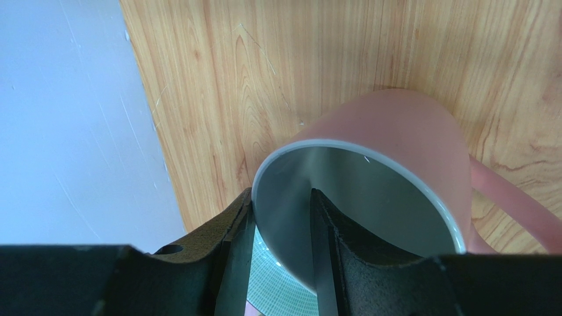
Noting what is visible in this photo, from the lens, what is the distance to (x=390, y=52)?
6.40 inches

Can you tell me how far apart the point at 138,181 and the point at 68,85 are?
0.416 feet

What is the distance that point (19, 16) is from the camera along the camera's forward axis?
0.219m

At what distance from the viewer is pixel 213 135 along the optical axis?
28.5 cm

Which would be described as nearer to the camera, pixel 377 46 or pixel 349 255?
pixel 349 255

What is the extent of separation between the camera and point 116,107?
0.296 m

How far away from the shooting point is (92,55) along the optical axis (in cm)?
26.5

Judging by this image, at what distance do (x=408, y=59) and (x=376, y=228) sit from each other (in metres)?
0.098

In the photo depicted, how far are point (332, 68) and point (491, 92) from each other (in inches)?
3.51

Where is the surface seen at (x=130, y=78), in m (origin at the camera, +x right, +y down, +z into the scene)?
(-0.164, -0.087, 0.301)

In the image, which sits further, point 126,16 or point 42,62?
point 126,16

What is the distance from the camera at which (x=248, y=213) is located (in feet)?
0.358

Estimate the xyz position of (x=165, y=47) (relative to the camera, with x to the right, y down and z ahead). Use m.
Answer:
(-0.112, -0.106, 0.266)

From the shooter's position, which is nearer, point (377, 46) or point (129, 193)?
point (377, 46)

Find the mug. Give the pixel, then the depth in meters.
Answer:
(395,124), 0.105 meters

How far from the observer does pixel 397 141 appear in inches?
3.63

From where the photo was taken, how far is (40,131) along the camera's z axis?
246 millimetres

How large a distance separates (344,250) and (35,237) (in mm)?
316
